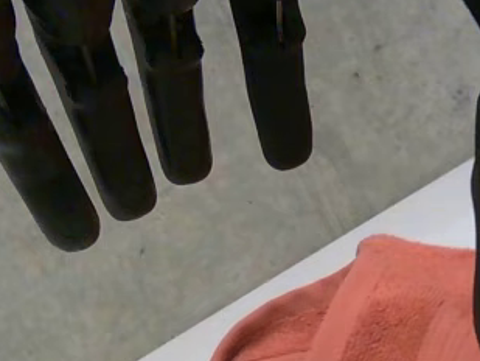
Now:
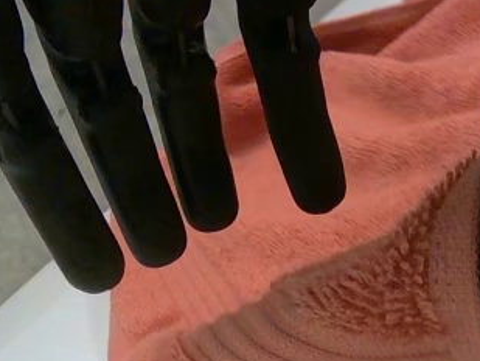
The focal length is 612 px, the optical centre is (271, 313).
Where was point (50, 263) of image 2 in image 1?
out of view
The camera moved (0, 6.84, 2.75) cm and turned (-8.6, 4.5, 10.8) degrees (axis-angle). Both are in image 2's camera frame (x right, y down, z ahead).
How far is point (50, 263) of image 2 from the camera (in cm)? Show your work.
Same point in image 1: out of view, so can't triangulate
Depth ≈ 61.2 cm
